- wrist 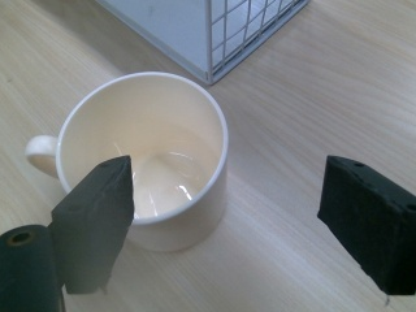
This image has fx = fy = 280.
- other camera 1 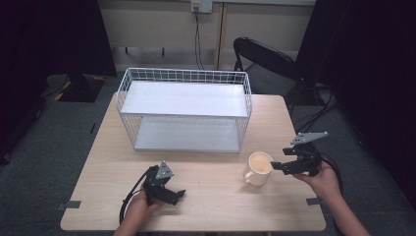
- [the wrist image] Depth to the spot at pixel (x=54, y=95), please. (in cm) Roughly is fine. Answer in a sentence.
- The estimated depth of the spot at pixel (x=54, y=95) from the camera is 26 cm.
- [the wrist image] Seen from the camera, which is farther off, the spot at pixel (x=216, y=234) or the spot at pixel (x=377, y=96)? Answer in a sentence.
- Between the spot at pixel (x=377, y=96) and the spot at pixel (x=216, y=234), the one that lies farther from the camera is the spot at pixel (x=377, y=96).
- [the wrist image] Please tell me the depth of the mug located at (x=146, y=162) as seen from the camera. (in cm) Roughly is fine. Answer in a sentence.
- The mug located at (x=146, y=162) is at a depth of 23 cm.
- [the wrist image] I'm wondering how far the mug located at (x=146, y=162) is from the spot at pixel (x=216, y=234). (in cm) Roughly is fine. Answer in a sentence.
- Between the spot at pixel (x=216, y=234) and the mug located at (x=146, y=162), the distance is 8 cm.
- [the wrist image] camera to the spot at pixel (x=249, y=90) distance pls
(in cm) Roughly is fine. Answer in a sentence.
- The image puts the spot at pixel (x=249, y=90) at a depth of 26 cm.
